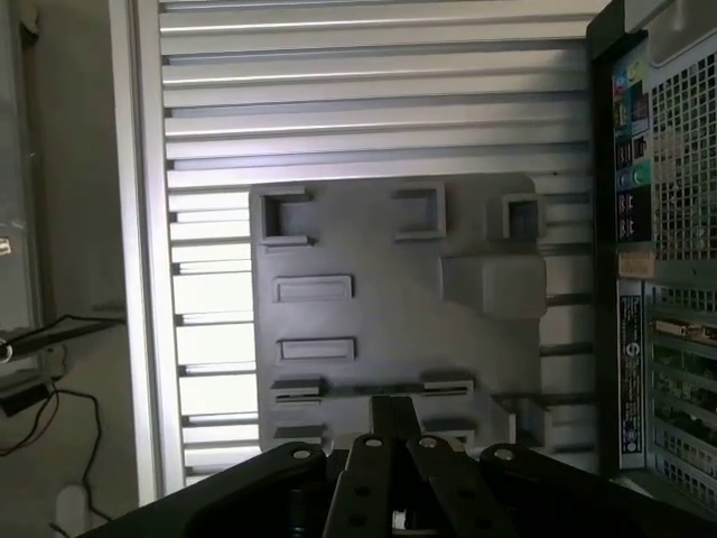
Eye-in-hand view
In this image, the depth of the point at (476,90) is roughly 33.9 cm.
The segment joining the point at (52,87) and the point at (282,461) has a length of 143.3 cm.
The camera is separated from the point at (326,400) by 32.6 cm.
